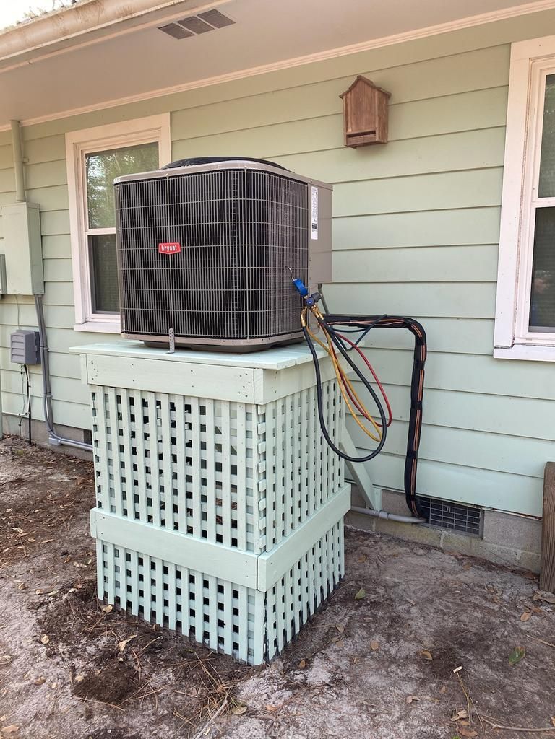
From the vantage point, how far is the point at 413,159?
2.69 m

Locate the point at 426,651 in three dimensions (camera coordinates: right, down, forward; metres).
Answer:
(0.59, 1.11, 2.06)

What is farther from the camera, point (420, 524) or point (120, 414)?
point (420, 524)

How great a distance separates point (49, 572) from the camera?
8.73 feet

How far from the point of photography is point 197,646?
83.0 inches

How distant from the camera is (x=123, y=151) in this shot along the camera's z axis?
3.88 metres

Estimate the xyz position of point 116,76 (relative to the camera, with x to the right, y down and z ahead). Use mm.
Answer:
(-993, -1814, 3234)

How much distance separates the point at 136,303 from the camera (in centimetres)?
214

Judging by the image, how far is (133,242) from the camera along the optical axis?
2090 millimetres

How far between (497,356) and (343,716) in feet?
5.63

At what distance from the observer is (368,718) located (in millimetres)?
1736

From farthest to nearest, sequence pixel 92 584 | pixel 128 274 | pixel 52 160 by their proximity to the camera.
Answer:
1. pixel 52 160
2. pixel 92 584
3. pixel 128 274

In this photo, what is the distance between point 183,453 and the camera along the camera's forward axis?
2.06 meters

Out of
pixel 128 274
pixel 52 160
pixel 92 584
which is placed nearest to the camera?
pixel 128 274

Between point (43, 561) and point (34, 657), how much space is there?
0.81 meters

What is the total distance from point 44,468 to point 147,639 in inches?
95.2

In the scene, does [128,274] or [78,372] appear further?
[78,372]

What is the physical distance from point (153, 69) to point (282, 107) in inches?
32.2

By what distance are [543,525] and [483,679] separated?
0.81 meters

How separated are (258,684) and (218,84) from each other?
3213 mm

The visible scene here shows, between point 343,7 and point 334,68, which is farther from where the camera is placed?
point 334,68

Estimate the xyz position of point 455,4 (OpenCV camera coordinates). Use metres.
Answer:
(0.79, -1.62, 2.32)

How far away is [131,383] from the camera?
2.14m
